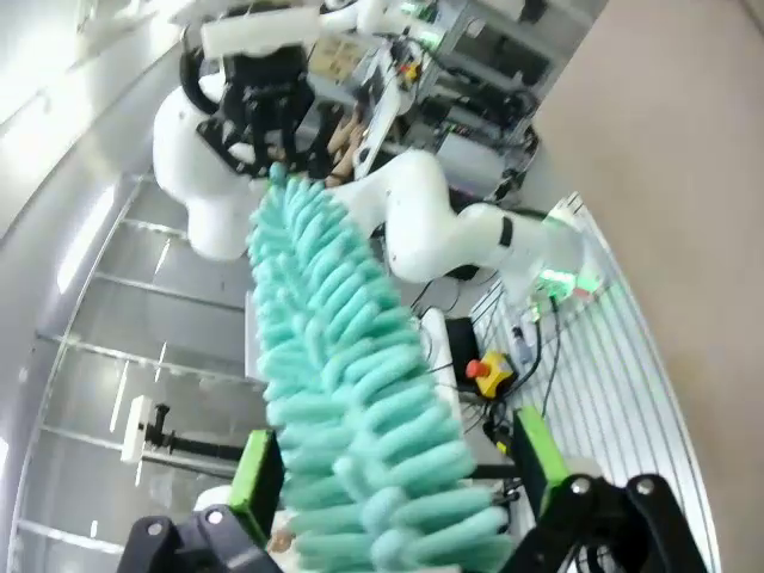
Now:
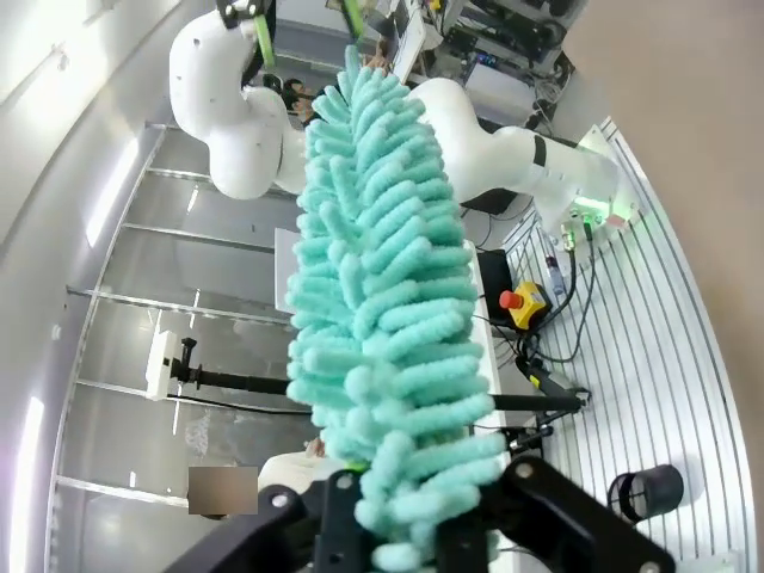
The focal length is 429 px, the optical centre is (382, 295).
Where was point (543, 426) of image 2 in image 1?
[510, 492]
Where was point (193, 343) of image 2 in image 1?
[167, 409]
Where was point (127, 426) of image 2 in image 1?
[90, 477]
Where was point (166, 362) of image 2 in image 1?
[141, 426]
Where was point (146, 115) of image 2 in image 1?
[124, 165]
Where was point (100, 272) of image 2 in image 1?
[70, 320]
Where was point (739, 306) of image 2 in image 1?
[700, 374]
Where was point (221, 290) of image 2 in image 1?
[188, 346]
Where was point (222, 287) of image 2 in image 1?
[190, 343]
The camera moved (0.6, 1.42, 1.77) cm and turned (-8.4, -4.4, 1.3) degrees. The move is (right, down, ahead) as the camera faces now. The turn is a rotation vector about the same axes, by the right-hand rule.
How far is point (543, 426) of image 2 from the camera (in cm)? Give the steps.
Same point in image 1: (510, 492)
Lens distortion: too large to triangulate
Depth by eye ≈ 72.7 cm
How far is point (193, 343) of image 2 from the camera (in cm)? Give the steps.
Same point in image 1: (167, 409)
Lens distortion: too large to triangulate
Depth by eye ≈ 47.0 cm
